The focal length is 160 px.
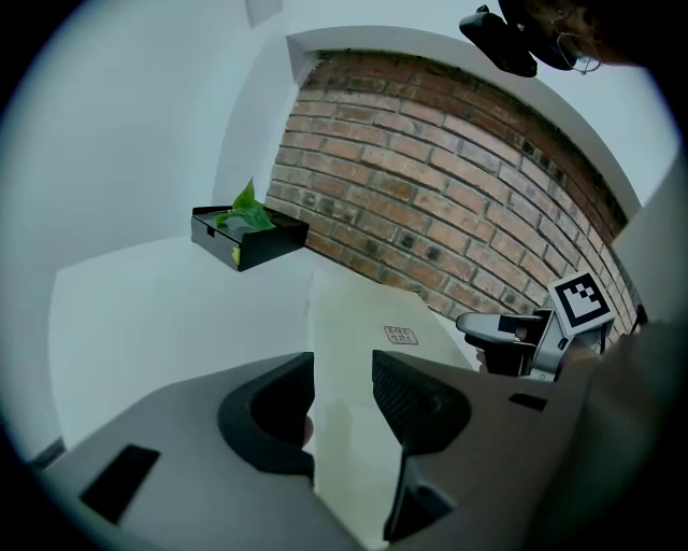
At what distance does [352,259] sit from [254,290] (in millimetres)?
314

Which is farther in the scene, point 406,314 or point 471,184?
point 471,184

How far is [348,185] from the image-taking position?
45.7 centimetres

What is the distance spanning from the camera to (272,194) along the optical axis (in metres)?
0.55

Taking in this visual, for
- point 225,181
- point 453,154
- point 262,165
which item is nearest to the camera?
point 453,154

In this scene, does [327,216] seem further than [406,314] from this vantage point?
Yes

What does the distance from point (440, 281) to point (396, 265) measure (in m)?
0.14

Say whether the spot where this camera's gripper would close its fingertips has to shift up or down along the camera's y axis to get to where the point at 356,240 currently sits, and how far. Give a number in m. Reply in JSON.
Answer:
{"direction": "up", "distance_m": 0.159}

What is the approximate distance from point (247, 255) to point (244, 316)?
144 millimetres

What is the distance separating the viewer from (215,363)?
15.6 centimetres

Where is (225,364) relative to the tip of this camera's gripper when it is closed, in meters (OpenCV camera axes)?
(-0.156, 0.059, 0.051)

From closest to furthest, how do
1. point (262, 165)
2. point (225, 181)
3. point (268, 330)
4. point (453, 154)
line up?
1. point (268, 330)
2. point (453, 154)
3. point (225, 181)
4. point (262, 165)

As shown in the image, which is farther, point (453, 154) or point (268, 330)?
point (453, 154)

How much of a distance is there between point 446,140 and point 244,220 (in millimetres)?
584

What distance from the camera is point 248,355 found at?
185mm

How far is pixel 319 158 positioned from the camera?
1.505ft

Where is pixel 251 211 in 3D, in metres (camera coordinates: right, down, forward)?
(-0.241, -0.163, 0.372)

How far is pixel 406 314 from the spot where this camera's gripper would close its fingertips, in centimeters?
15.1

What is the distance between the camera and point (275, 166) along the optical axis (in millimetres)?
515

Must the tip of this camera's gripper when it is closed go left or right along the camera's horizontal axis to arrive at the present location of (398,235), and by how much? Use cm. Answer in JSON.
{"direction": "right", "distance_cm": 14.9}

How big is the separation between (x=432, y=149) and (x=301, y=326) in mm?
545

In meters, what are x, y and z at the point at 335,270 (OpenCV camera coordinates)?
(-0.025, -0.012, 0.492)

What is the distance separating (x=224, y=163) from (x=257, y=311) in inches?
18.41

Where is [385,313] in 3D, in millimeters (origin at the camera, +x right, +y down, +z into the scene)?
(66, 63, 251)

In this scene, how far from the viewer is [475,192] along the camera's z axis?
1.134 feet

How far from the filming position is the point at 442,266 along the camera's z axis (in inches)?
17.04

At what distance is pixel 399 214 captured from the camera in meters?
0.43
